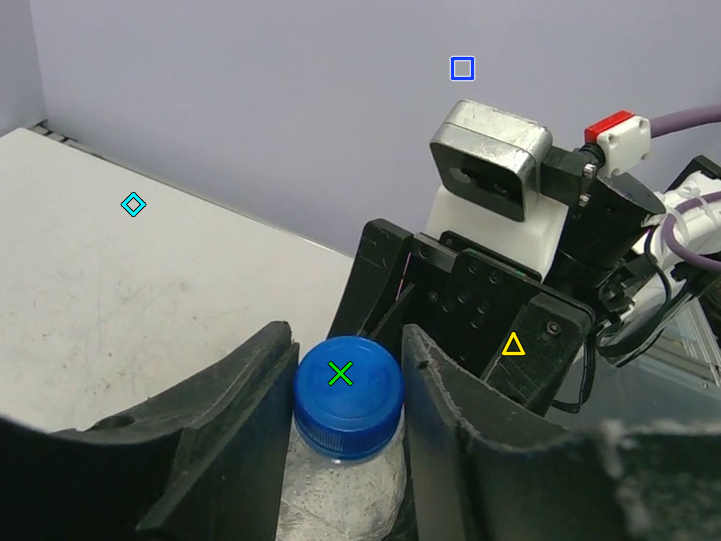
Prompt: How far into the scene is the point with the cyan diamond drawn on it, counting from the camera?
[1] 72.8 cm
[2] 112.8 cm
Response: [1]

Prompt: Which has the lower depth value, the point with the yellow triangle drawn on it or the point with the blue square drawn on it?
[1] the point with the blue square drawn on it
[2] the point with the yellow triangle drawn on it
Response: [2]

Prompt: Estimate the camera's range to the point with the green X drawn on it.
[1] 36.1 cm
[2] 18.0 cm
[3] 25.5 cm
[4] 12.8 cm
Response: [4]

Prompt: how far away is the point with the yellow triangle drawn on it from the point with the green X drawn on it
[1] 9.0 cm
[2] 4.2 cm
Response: [1]

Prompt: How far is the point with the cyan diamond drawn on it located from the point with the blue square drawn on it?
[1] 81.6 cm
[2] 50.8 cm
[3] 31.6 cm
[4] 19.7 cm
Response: [2]

